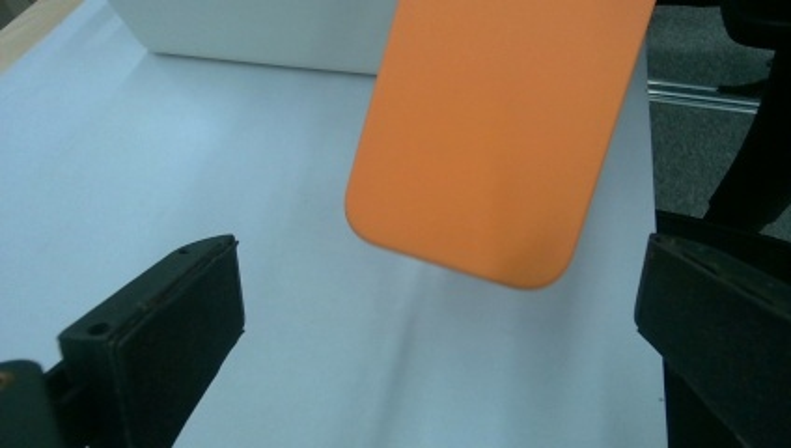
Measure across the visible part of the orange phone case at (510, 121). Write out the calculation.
Physical span: about 7.3 cm
Edges: (377, 81), (605, 150)
Span in the image = sqrt((605 - 377)^2 + (150 - 81)^2) = 238 px
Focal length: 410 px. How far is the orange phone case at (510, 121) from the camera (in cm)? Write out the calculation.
Distance from the camera = focal length * physical span / span in the image = 410 * 7.3 / 238 = 12.6 cm
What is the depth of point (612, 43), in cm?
11.9
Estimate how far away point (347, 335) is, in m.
0.20
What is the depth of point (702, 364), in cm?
6.6
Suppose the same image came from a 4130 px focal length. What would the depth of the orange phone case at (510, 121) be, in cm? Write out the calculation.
Distance from the camera = focal length * physical span / span in the image = 4130 * 7.3 / 238 = 126.7 cm
